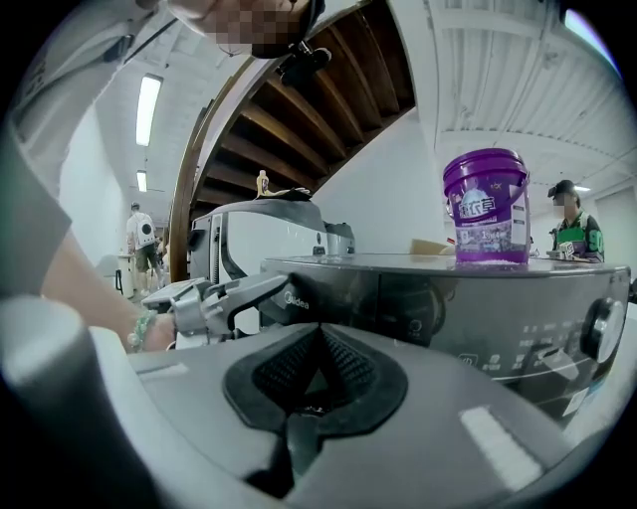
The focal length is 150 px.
The estimated depth of the point at (215, 283) from the camera is 52 centimetres.
Along the camera's viewing axis, the point at (261, 158) is 117 centimetres out.
In the real scene, the point at (318, 170) and the point at (261, 158) are separated by 69 centimetres, point to point.
